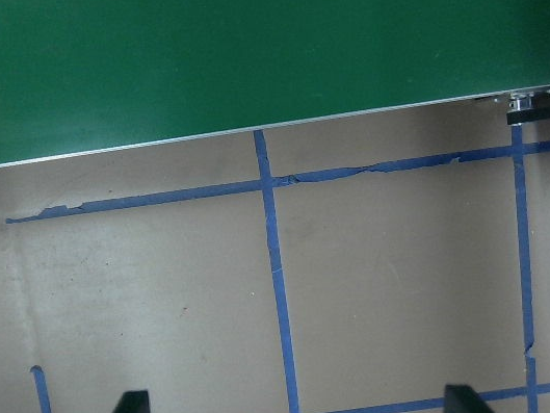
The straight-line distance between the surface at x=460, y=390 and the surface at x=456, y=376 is 382 mm.
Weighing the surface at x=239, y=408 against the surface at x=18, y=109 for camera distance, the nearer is the surface at x=18, y=109.
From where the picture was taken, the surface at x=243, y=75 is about 373 mm away.
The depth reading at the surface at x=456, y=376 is 481 mm.
